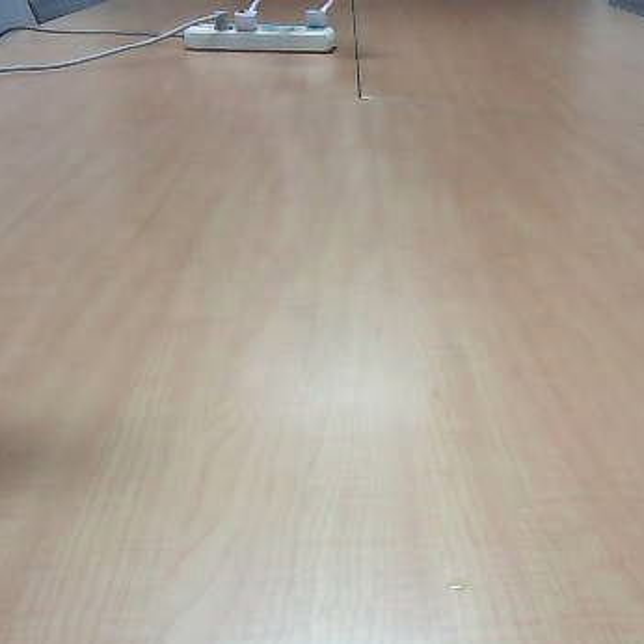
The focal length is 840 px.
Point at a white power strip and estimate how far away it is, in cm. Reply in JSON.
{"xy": [268, 38], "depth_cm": 153.1}
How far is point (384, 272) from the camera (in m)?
0.602
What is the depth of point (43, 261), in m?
0.622
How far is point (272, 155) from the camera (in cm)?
89.9
